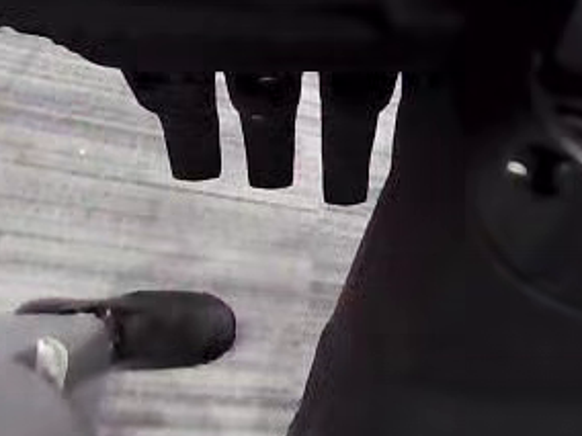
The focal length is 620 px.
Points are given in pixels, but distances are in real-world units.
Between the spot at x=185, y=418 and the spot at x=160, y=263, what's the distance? 145 mm
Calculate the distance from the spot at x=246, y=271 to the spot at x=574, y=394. 553 mm
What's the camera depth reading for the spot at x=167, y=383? 583 mm
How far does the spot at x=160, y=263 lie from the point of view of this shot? 601 mm
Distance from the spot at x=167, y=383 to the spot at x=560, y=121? 570 mm
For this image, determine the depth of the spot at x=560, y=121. 53 mm
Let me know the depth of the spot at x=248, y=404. 598 mm
